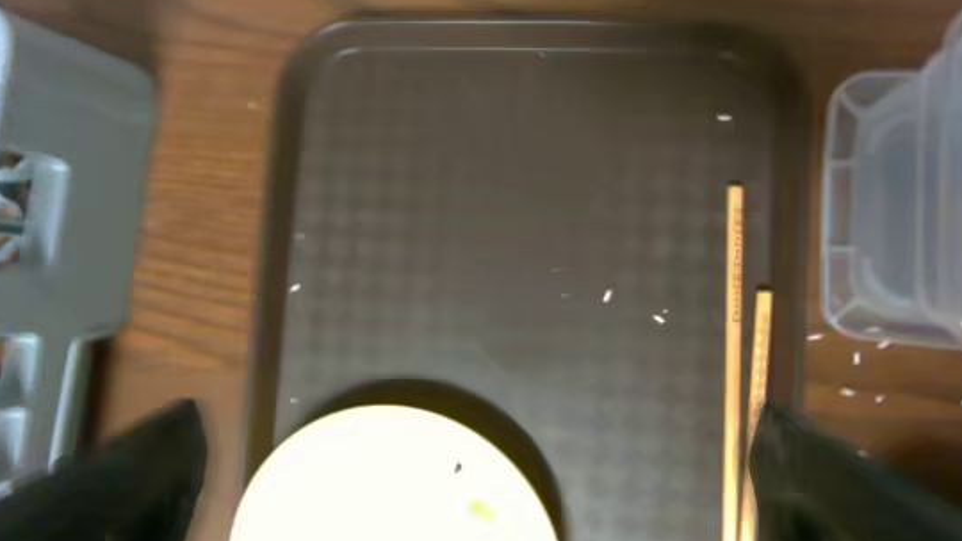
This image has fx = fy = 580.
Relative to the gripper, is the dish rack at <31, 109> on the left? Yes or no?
yes
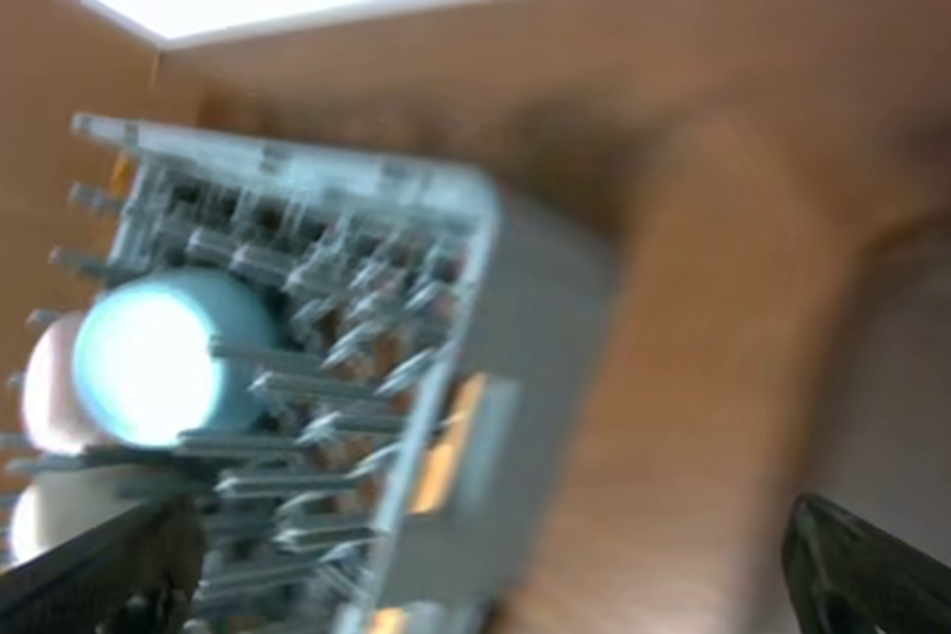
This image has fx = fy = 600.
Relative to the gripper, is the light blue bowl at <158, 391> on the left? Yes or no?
yes
